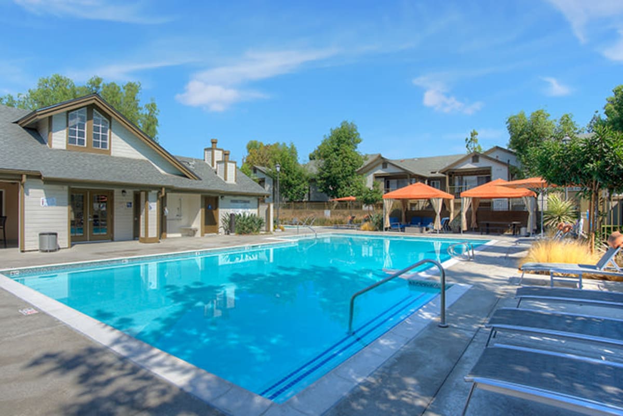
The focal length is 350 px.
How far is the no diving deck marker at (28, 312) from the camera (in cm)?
557.0
